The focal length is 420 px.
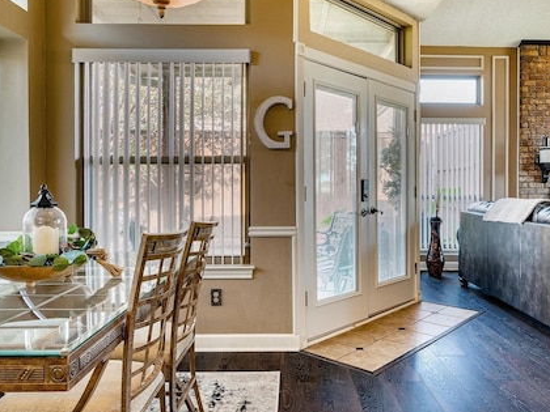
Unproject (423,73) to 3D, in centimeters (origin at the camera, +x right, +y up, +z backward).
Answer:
(211, 187, -589)

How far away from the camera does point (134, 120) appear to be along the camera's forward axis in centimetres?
297

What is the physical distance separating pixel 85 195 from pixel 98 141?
0.39 meters

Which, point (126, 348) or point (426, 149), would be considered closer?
point (126, 348)

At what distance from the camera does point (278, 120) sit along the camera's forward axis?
3017 mm

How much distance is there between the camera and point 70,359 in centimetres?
102

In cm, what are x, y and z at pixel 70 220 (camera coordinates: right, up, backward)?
(-144, -10, -301)

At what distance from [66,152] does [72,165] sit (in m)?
0.10

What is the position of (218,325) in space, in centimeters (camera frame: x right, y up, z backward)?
(-40, -86, -303)

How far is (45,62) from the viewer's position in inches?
119

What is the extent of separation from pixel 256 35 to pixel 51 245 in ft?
6.75

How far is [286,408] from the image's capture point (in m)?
2.19

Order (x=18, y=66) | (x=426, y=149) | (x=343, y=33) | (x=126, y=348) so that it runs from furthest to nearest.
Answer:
(x=426, y=149), (x=343, y=33), (x=18, y=66), (x=126, y=348)

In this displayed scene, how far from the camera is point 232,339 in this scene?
302 cm

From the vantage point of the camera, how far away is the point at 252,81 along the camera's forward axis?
3.01m

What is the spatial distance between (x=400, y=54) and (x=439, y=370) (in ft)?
9.72

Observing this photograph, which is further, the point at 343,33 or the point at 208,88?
the point at 343,33

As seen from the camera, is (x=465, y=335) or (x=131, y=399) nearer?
(x=131, y=399)

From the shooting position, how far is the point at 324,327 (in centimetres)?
324

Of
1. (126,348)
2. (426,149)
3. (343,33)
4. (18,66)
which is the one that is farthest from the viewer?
(426,149)

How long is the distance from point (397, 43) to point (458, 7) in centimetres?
179

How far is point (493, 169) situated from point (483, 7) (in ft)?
6.98

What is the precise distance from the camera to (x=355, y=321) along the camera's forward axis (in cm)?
352
